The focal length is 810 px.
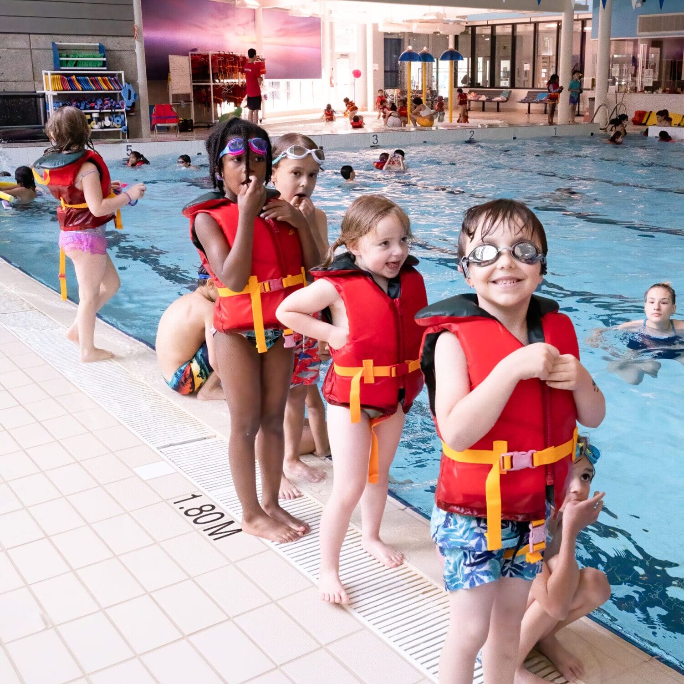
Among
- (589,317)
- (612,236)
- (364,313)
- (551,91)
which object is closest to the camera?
(364,313)

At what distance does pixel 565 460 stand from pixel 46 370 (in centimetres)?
365

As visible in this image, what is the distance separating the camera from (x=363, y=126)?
20.7m

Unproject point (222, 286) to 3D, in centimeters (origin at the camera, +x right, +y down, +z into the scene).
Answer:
(-41, -19, 277)

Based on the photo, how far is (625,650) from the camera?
2.25 meters

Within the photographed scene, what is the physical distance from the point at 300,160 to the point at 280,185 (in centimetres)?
13

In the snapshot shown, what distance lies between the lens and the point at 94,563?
273cm

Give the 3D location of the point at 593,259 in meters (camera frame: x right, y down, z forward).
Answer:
(2.70, -0.88, 8.70)

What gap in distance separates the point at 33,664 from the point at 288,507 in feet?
3.78

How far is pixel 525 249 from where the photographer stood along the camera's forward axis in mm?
1652

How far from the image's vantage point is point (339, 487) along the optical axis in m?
2.48

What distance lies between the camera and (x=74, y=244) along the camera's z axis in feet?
15.3

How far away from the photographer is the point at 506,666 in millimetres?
1887

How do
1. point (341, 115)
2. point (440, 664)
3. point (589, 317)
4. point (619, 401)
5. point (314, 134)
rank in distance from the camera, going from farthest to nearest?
point (341, 115), point (314, 134), point (589, 317), point (619, 401), point (440, 664)

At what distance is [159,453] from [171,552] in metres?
0.86

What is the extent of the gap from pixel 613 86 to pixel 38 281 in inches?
849

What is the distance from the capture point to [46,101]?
16.6 meters

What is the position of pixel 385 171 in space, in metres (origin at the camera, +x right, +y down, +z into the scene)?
(0.79, -3.13, 14.88)

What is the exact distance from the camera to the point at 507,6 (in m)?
21.5

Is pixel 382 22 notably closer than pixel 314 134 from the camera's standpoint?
No

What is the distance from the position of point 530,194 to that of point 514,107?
19.0m

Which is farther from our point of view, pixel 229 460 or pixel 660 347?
pixel 660 347

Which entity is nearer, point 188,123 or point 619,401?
point 619,401
